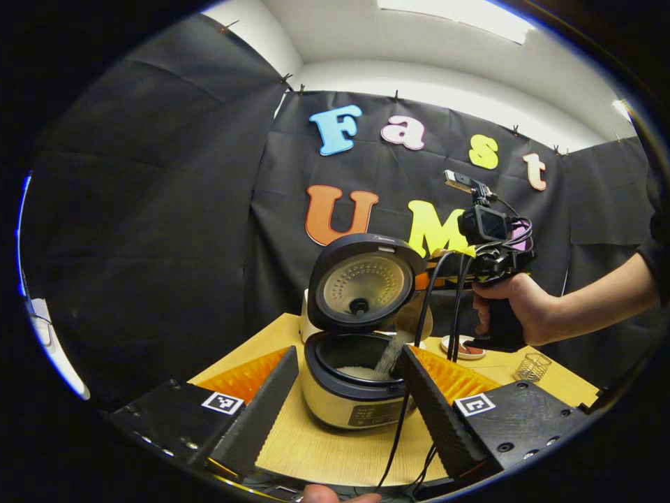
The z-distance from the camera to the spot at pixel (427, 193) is 91.7 cm.
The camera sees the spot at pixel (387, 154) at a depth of 91.5 cm.
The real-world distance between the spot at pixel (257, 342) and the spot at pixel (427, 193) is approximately 94.1 cm.
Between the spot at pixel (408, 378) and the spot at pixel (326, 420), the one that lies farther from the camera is the spot at pixel (326, 420).
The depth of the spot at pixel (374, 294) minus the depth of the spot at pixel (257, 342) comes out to -11.2 cm.
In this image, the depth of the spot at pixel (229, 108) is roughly 68.7 cm.
